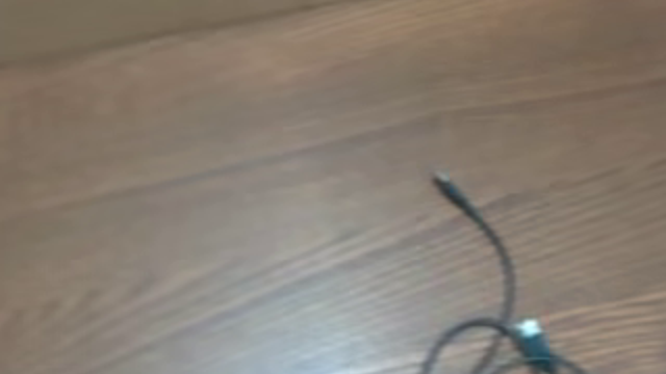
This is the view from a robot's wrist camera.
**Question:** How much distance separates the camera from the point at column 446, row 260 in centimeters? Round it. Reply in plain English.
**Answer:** It's 61 cm away.

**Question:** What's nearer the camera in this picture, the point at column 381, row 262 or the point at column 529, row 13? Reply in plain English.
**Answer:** I'd say the point at column 381, row 262.

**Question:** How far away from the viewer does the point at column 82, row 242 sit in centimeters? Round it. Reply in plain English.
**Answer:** Close to 58 cm.

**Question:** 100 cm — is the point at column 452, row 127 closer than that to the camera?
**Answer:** yep

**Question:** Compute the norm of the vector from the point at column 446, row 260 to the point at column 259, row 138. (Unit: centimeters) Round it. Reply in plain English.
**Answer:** About 21 cm, straight-line.

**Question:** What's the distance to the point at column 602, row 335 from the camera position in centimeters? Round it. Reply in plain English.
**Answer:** I'd say 59 cm.

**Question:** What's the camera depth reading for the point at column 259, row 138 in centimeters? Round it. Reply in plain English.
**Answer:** It's roughly 65 cm from the lens.

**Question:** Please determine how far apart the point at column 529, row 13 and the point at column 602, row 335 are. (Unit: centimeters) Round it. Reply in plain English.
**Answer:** Roughly 36 cm in a straight line.

